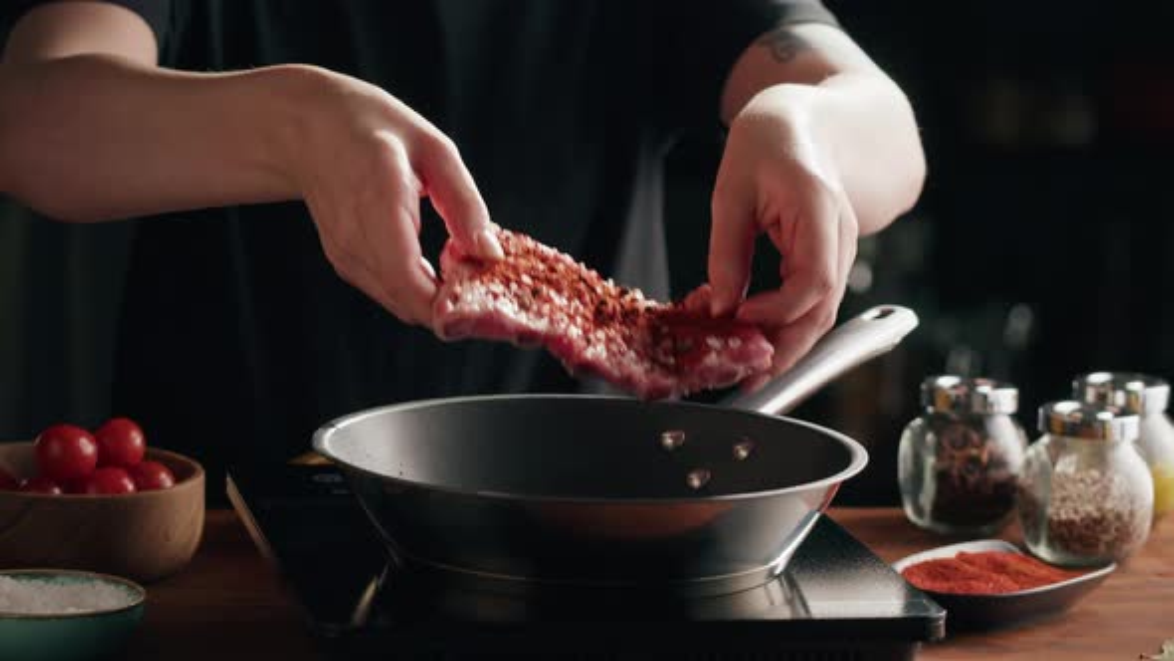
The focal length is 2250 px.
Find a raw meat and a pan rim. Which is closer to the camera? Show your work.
Raw meat: pixel (591, 321), depth ≈ 108.4 cm
Pan rim: pixel (599, 500), depth ≈ 87.8 cm
Comparison: 87.8 < 108.4
Answer: pan rim
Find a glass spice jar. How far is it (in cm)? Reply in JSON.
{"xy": [1085, 486], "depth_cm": 114.4}
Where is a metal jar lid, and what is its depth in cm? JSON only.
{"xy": [1087, 421], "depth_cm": 113.9}
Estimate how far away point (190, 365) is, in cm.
138.9
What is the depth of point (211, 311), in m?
1.382
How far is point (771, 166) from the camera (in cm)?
106.8
